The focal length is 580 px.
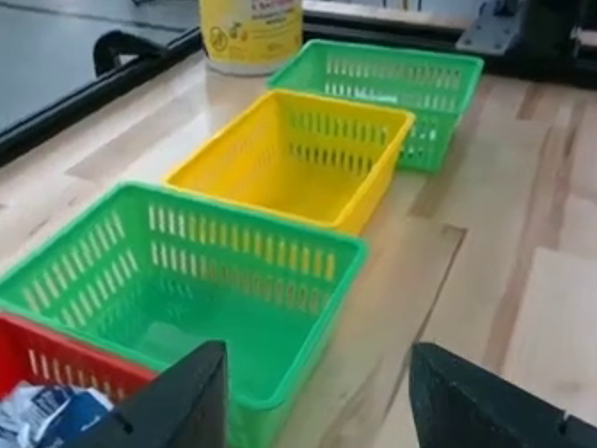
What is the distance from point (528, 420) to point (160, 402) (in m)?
0.048

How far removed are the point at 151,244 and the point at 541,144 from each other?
332mm

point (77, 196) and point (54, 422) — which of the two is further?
point (77, 196)

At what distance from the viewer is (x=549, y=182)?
0.442m

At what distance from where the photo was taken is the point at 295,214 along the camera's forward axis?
0.408 metres

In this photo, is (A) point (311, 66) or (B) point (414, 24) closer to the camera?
(A) point (311, 66)

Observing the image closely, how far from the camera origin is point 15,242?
14.97 inches

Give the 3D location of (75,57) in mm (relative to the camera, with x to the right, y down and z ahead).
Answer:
(-1178, -873, 3032)

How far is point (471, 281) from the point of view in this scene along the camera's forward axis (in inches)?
13.74

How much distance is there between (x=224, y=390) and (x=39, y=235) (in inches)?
13.17

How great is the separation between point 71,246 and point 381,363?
173 mm

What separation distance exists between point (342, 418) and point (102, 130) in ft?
1.186

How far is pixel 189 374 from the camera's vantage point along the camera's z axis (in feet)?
0.284

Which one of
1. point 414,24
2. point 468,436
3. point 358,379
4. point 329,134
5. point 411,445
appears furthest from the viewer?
point 414,24

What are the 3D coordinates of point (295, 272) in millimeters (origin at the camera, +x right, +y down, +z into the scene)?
(-2, 26, 307)

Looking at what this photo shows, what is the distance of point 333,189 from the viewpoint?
0.430 metres

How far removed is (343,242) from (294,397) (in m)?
0.079

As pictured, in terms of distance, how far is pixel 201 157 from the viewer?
36.2 centimetres

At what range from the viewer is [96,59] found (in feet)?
2.053

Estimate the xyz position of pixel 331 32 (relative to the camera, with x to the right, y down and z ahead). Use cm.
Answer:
(3.6, -21.6, 67.4)

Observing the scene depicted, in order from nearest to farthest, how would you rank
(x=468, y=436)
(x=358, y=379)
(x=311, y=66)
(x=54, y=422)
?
1. (x=468, y=436)
2. (x=54, y=422)
3. (x=358, y=379)
4. (x=311, y=66)

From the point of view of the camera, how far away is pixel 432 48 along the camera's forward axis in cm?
64.0

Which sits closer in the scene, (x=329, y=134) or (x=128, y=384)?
(x=128, y=384)
